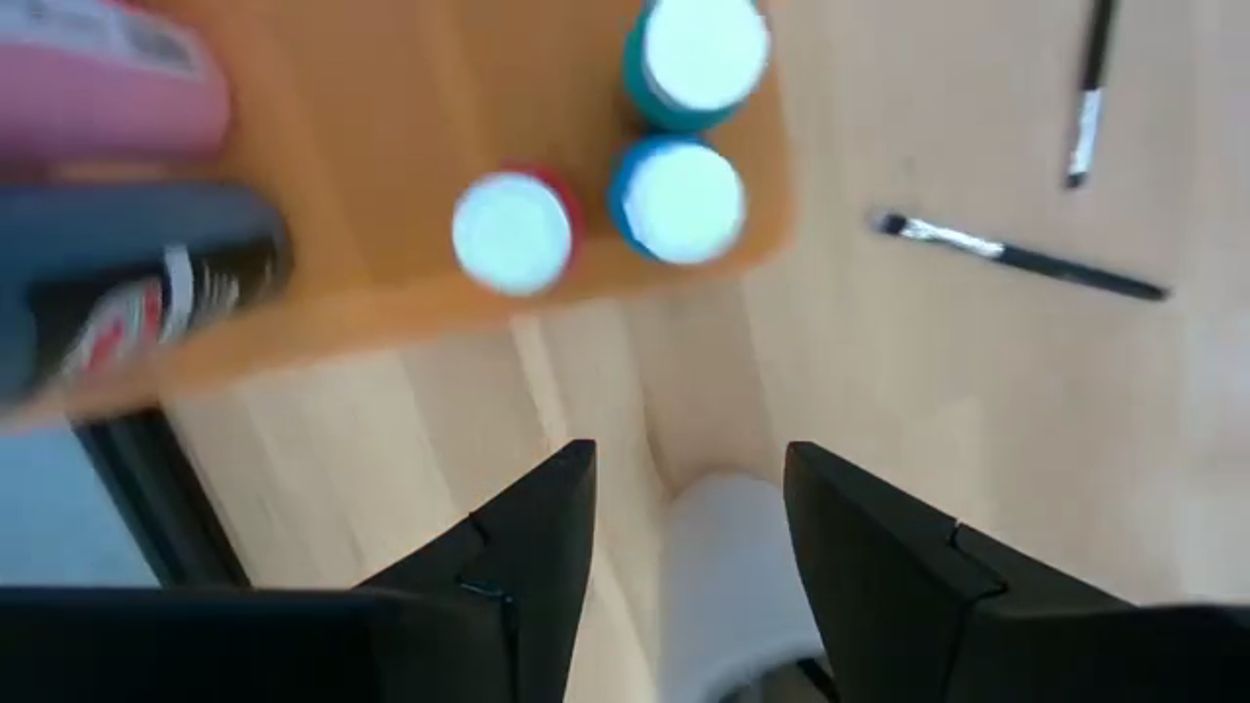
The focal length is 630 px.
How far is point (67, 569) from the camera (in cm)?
26.6
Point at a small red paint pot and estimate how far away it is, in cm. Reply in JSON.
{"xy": [518, 213], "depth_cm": 14.3}
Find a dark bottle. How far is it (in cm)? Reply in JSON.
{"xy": [137, 262], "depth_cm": 15.3}
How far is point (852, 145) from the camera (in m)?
0.242
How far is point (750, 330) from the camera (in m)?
0.261
